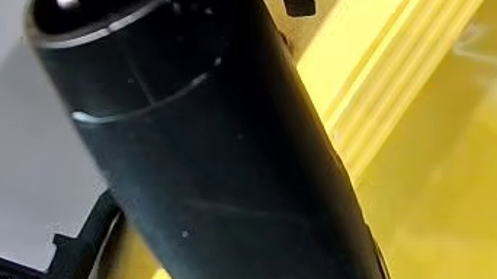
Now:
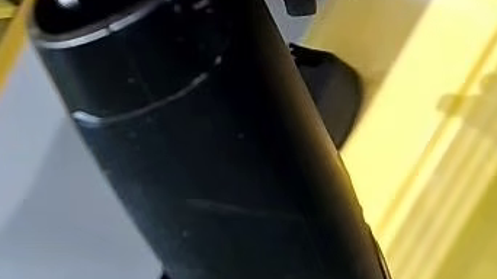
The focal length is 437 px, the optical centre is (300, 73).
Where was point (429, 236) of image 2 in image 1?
hidden
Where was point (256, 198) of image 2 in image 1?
on the gripper
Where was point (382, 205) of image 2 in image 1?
hidden
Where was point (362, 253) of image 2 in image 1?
on the gripper
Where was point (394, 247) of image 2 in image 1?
hidden
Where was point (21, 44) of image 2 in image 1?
out of view
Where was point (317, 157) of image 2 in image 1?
on the gripper
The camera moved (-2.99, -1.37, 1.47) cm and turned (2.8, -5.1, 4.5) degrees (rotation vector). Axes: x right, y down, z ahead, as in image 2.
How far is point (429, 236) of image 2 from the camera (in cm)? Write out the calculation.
In image 1: hidden, so can't triangulate
Depth by eye ≈ 28.3 cm
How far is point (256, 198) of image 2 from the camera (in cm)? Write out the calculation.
In image 1: it moves with the camera, so can't triangulate
Depth by eye ≈ 6.4 cm
